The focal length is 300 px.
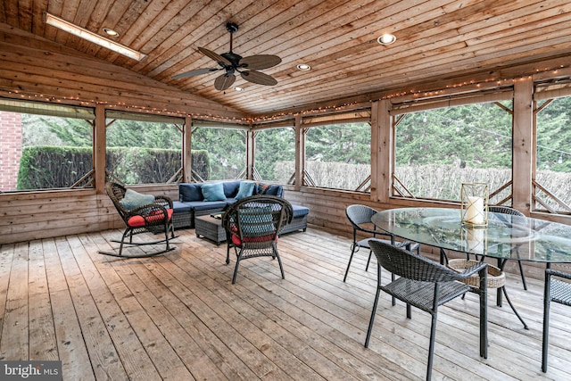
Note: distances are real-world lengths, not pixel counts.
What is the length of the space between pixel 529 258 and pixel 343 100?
176 inches

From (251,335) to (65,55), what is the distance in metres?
5.70

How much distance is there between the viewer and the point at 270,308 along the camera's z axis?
2715 millimetres

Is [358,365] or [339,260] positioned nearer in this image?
[358,365]

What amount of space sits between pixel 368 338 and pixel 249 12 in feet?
11.1

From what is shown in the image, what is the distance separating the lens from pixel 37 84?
4906mm

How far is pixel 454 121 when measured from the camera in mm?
5316

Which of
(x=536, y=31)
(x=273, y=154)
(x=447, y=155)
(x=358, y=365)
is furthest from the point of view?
(x=273, y=154)

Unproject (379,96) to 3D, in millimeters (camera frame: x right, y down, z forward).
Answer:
(1580, -1572, 4984)

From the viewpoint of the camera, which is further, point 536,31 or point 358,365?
point 536,31

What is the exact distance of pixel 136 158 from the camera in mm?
6516

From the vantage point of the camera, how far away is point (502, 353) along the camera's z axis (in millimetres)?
2064

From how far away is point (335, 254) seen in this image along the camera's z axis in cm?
432

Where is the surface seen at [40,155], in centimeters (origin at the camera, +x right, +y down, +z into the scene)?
(-445, -63, 540)

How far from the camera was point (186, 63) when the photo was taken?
502 cm

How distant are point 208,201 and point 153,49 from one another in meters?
2.93

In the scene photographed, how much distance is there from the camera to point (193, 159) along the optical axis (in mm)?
7113

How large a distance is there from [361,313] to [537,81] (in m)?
3.35

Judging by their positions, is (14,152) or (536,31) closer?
(536,31)

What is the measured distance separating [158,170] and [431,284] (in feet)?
20.4

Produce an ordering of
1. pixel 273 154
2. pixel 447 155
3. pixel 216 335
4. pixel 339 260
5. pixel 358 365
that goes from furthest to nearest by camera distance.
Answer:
pixel 273 154
pixel 447 155
pixel 339 260
pixel 216 335
pixel 358 365

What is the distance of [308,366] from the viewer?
194cm

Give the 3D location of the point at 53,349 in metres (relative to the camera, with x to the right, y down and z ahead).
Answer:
(-1.65, 1.12, 2.10)
